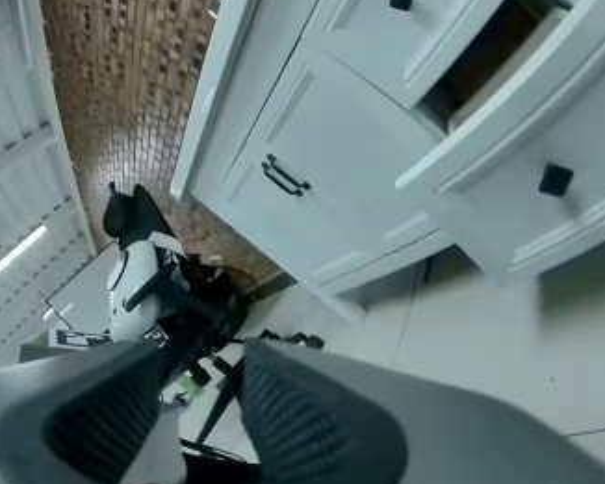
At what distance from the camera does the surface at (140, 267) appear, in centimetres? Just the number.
91.5
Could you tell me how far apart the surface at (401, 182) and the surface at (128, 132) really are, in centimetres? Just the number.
184.2
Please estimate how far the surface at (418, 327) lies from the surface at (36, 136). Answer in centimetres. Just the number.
348.4
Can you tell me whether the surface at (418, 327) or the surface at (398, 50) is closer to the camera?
surface at (398, 50)
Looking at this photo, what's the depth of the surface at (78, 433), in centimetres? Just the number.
5.4
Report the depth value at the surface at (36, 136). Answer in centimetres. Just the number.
189.2
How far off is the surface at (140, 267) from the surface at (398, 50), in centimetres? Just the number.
99.8
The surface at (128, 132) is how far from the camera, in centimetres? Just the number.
152.0
